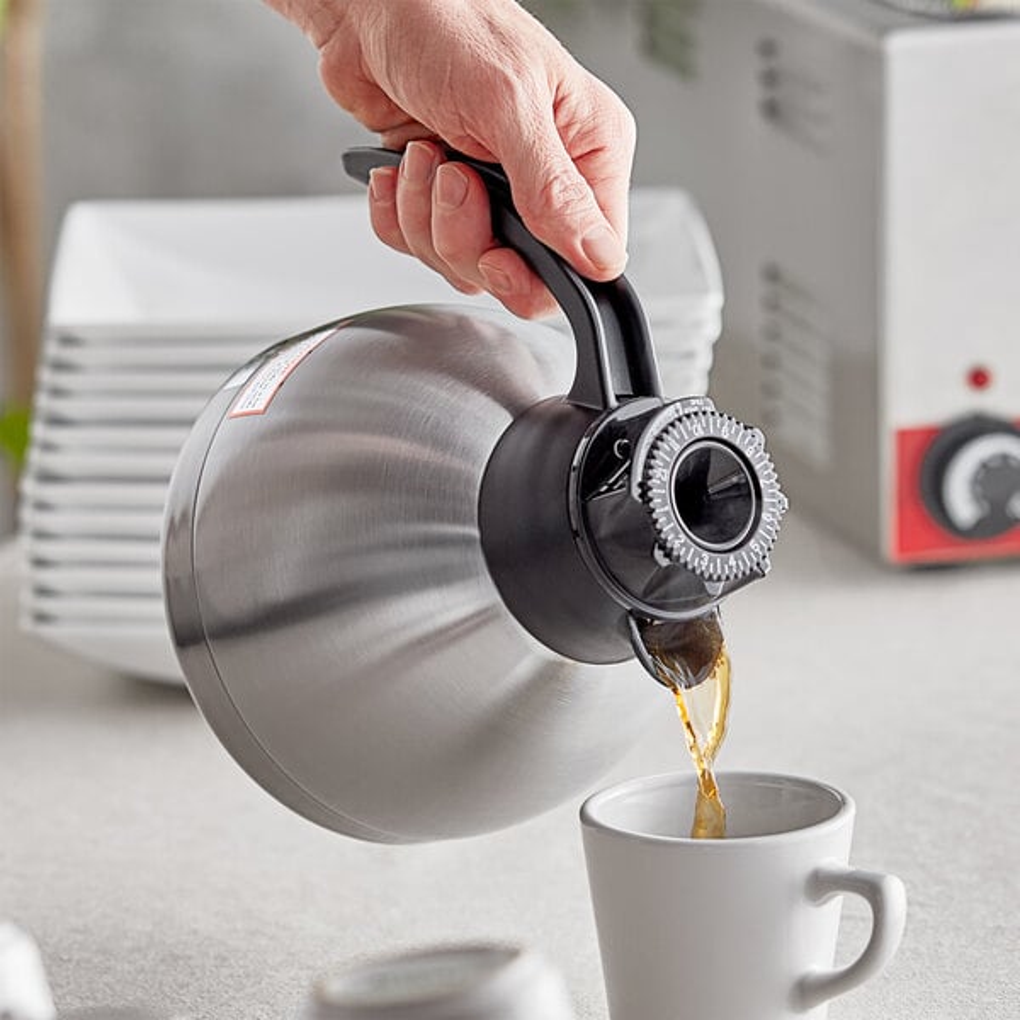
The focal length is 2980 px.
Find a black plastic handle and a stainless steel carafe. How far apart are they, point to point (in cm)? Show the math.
Black plastic handle: at (578, 296), depth ≈ 95.3 cm
Stainless steel carafe: at (449, 553), depth ≈ 92.5 cm
Gap across the image ≈ 9.1 cm
Depth gap = 95.3 − 92.5 = 2.8 cm
Straight-line distance = √(gap across the image² + depth gap²) = √(9.1² + 2.8²) = 9.5 cm
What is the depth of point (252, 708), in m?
0.95
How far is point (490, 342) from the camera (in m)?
0.98
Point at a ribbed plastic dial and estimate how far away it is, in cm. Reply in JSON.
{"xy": [745, 473], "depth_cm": 87.4}
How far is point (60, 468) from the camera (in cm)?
131.1
